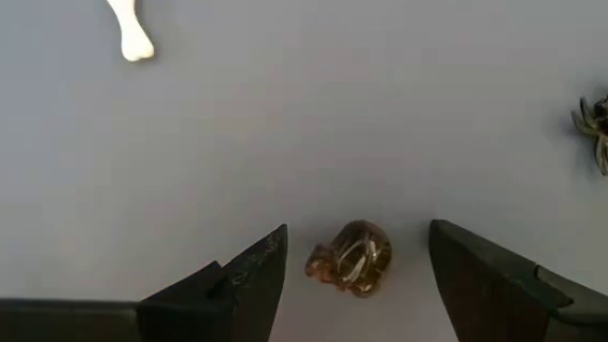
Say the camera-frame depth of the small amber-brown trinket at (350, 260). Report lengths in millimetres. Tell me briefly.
Roughly 93 millimeters.
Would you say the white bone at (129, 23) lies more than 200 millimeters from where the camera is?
No.
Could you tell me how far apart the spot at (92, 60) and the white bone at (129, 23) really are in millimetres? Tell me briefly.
Somewhere around 19 millimeters.
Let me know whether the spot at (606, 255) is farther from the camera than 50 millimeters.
Yes.
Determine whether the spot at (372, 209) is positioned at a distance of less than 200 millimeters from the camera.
Yes.
